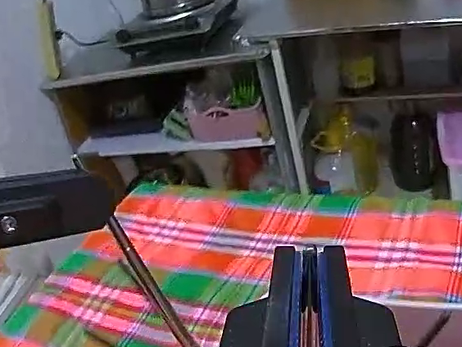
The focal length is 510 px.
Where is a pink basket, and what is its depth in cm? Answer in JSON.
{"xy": [222, 123], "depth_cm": 140.3}
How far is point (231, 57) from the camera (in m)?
1.273
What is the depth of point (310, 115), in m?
1.664
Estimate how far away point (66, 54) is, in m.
1.531
